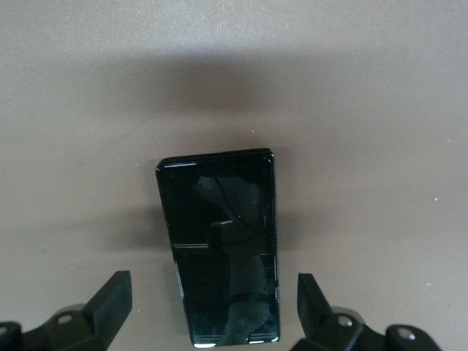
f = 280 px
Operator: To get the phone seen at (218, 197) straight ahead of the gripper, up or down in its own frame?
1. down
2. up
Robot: 2
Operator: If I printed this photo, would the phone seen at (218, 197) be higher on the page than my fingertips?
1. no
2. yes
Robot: 2
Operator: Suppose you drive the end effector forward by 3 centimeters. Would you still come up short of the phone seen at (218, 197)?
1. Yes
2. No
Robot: 2
